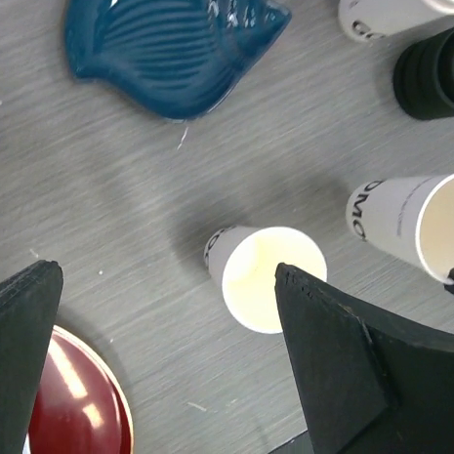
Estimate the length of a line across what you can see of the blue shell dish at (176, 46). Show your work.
Real span ≈ 18.3 cm
Edges: (66, 52), (265, 52)
Apparent span = 265 − 66 = 199 px
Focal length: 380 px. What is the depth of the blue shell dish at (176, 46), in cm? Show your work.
Depth = focal length × real span ÷ apparent span = 380 × 18.3 ÷ 199 = 34.9 cm
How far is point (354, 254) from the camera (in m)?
0.442
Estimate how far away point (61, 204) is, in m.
0.374
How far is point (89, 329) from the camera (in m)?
0.393
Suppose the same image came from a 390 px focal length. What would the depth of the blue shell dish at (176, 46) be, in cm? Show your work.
Depth = focal length × real span ÷ apparent span = 390 × 18.3 ÷ 199 = 35.9 cm
